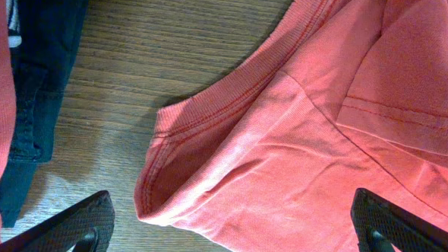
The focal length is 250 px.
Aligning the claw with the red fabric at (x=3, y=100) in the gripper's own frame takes 93 millimetres left and 34 millimetres up.
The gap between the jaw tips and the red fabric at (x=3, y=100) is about 101 millimetres.
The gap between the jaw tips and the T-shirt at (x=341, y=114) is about 104 millimetres.
